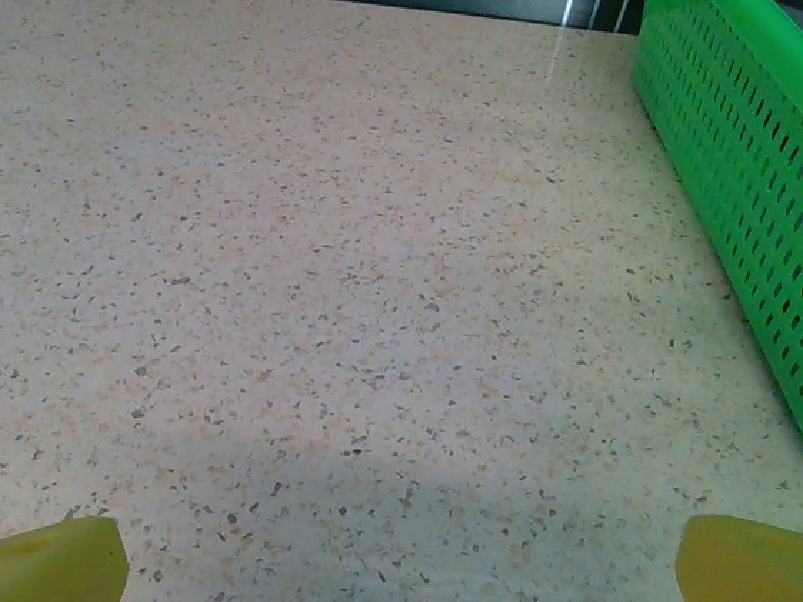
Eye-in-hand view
Query: Can you tell me how I should move the hand, sideways, vertically and forward or back, to get to the basket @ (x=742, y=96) (m)?
Result: right: 0.132 / up: 0.061 / forward: 0.162
